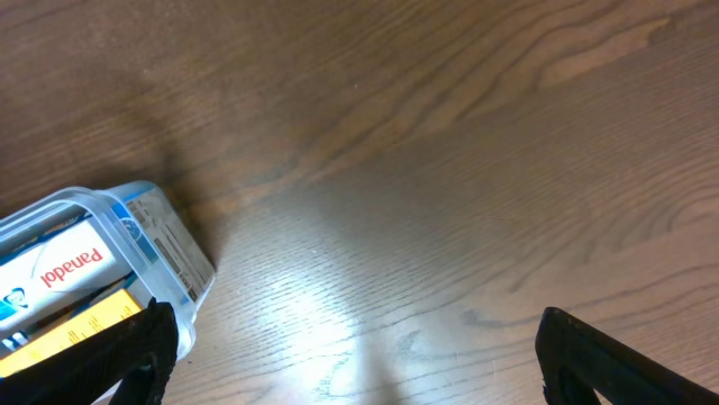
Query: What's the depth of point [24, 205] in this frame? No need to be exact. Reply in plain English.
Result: 31 cm, roughly.
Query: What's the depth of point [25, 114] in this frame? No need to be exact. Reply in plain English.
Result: 30 cm, roughly.
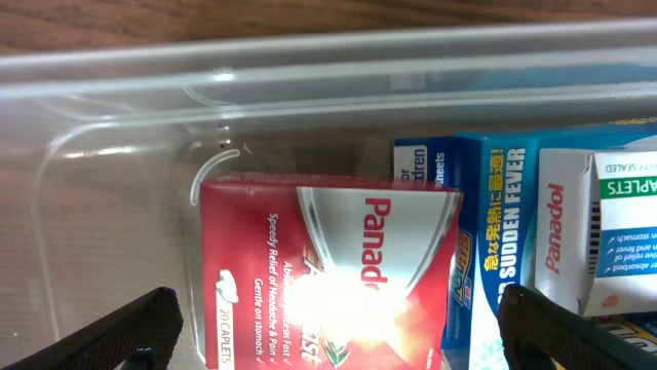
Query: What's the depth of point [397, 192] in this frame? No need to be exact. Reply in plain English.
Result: 11 cm, roughly.
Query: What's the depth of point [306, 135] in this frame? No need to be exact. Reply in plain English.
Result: 14 cm, roughly.
